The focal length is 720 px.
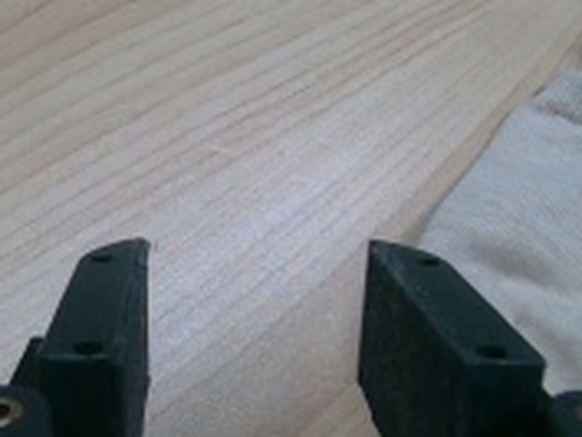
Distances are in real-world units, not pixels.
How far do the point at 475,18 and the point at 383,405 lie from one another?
6.11 inches

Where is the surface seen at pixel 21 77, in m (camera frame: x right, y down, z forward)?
(-0.072, -0.038, 0.184)

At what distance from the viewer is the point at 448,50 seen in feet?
0.699

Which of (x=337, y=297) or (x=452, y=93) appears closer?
(x=337, y=297)

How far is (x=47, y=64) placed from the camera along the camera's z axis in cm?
18.8

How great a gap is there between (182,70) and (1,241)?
69mm

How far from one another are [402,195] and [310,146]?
0.085ft

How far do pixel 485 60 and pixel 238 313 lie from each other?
0.109 m

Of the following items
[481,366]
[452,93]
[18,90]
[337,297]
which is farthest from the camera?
[452,93]

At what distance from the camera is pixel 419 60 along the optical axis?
20.9 centimetres

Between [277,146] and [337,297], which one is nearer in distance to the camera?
[337,297]

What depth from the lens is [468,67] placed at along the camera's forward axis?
21.0 centimetres

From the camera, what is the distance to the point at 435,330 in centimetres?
8.2

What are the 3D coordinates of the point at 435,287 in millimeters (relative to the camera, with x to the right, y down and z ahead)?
(18, 9, 93)

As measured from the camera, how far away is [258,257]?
6.40 inches

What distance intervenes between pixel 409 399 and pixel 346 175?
0.096m

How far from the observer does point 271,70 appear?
19.8cm

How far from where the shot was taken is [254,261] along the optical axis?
16.2 cm

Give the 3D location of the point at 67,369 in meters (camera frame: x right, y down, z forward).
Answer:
(-0.023, 0.016, 0.070)

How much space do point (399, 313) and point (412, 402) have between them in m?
0.011

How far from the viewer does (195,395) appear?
0.141 m

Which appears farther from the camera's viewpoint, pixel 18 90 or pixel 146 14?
pixel 146 14

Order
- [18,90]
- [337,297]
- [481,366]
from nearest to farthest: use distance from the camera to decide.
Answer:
[481,366]
[337,297]
[18,90]
